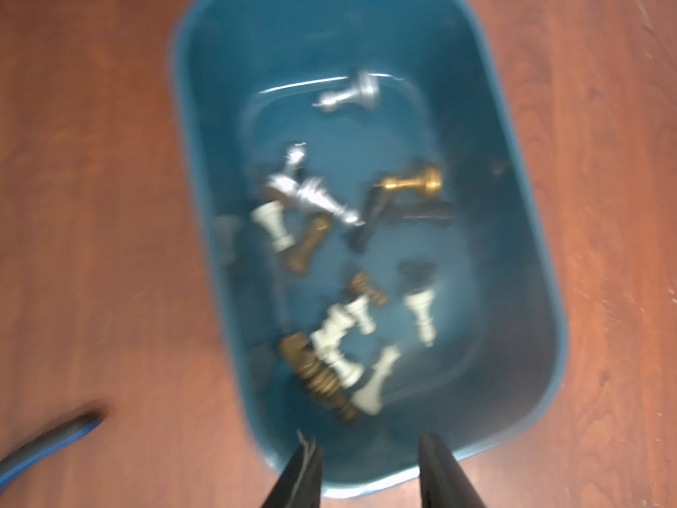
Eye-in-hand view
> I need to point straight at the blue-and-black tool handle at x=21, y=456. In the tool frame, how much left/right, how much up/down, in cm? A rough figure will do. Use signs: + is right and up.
[-19, -7]
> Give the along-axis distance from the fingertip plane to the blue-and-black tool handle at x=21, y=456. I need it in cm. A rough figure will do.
4
